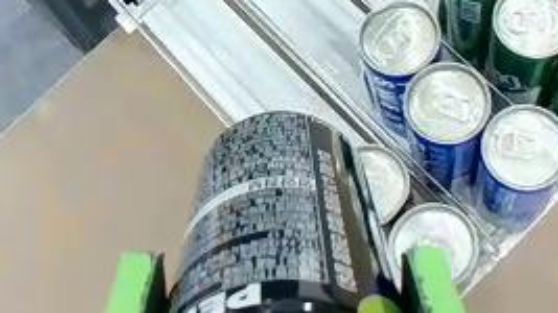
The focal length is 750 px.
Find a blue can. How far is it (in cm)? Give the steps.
Location: (448, 105)
Endpoints: (408, 127), (483, 127)
Span in the image = 483 - 408 = 75 px
Actual span: about 4.5 cm
Depth = focal length * actual span / span in the image = 750 * 4.5 / 75 = 45.0 cm
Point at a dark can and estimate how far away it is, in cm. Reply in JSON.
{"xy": [531, 15], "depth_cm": 45.1}
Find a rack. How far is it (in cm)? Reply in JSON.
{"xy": [258, 15], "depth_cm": 64.4}
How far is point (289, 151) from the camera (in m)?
0.172
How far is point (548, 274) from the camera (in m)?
0.519
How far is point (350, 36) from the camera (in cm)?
61.9
